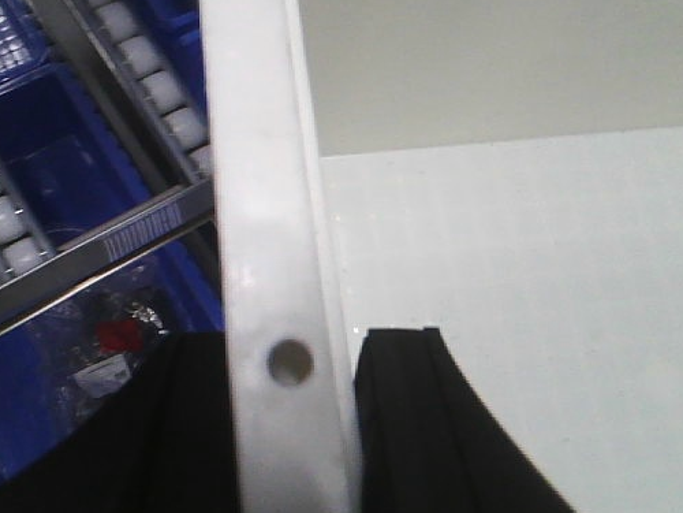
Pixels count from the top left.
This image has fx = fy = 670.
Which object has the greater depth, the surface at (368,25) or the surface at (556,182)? The surface at (556,182) is the more distant one.
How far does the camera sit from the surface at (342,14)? Around 244 millimetres.
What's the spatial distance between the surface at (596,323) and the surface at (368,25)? They're about 179 millimetres apart.
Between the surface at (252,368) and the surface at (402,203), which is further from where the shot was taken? The surface at (402,203) is further away.
